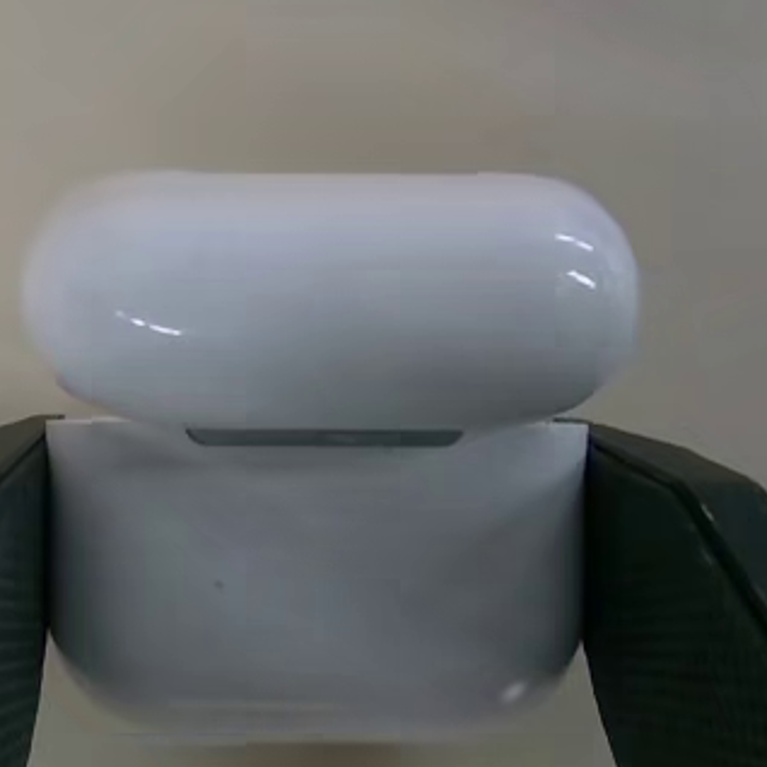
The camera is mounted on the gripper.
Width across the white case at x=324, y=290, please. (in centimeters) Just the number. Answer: 4.8
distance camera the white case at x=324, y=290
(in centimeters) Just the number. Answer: 7.1
